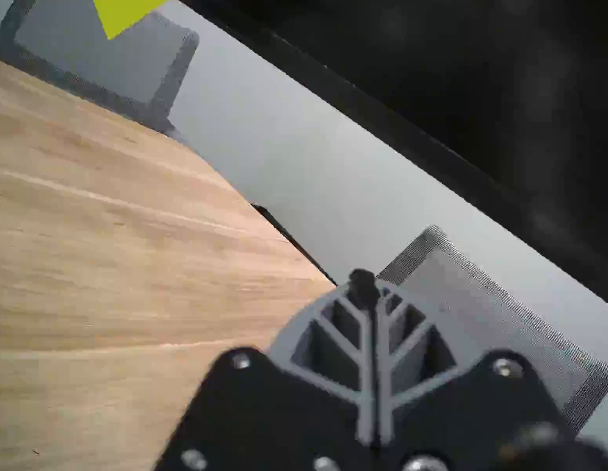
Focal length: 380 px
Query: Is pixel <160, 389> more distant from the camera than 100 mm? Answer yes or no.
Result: Yes.
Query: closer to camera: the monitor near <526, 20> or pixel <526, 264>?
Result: The monitor near <526, 20> is nearer the lens.
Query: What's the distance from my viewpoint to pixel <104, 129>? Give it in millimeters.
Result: I'd say 577 mm.
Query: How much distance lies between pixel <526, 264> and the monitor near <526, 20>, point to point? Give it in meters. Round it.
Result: Somewhere around 2.38 m.
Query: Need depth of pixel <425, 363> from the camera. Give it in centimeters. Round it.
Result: Roughly 9 cm.
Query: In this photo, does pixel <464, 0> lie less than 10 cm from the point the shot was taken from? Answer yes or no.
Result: No.
